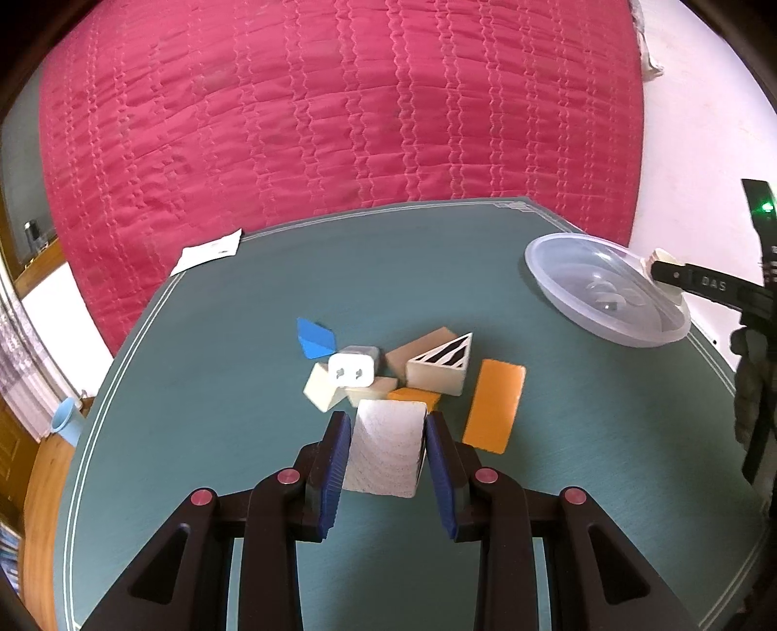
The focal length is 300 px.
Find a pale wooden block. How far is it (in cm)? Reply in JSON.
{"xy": [381, 386], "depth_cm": 20.6}
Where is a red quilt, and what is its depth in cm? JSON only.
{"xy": [193, 121], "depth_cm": 37.0}
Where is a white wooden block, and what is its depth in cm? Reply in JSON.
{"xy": [387, 445], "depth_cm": 11.1}
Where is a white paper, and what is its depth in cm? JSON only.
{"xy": [225, 246], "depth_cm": 49.2}
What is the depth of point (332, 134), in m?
0.47
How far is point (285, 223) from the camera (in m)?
0.55
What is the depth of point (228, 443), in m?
0.20
